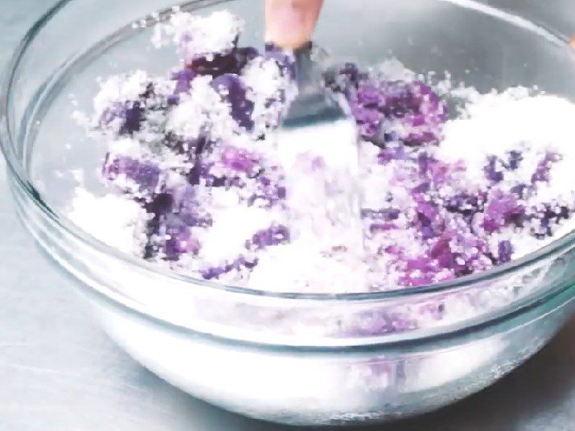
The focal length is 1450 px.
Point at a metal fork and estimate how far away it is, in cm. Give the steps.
Location: (324, 144)
Edge pixels: (303, 46), (337, 244)
Size in pixels = √((337 - 303)² + (244 - 46)²) = 201 px
Real size ≈ 6.3 cm
Distance = focal length × real size / size in pixels = 1450 × 6.3 / 201 = 45.4 cm
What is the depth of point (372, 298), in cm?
34.9
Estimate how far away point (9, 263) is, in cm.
48.2
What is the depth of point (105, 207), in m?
0.427
